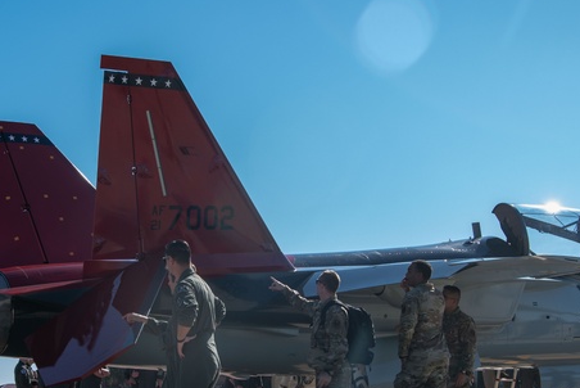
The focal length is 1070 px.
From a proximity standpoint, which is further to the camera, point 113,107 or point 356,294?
point 356,294

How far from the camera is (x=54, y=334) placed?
1117 centimetres

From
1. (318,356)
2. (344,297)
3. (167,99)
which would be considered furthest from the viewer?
(344,297)

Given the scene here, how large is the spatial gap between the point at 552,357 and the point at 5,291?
8001mm

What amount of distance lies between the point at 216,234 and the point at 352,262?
2.81 m

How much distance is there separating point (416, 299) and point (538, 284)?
224 inches

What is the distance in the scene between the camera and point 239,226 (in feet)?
38.6

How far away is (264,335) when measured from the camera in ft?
41.5

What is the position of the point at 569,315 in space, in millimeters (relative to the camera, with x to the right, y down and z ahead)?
(3933, 1720, 15252)

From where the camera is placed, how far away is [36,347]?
11.2 m

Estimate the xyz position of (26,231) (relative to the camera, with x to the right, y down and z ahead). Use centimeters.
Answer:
(-333, 48, 1336)

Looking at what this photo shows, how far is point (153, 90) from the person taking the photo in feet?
35.6

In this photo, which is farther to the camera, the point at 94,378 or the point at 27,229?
the point at 94,378

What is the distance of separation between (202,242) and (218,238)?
0.20 meters

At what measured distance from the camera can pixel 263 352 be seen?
12791 mm

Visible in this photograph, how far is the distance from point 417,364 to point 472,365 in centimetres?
113

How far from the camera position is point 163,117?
10.9m

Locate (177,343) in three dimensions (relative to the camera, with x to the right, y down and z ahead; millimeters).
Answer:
(-777, 1034, 7321)

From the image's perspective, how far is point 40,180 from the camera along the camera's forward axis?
45.0ft

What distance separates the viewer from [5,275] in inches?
455

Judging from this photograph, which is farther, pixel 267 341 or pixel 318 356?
pixel 267 341

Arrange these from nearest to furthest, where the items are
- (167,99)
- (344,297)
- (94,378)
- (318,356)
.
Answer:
(318,356), (167,99), (344,297), (94,378)

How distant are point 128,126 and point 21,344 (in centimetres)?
269
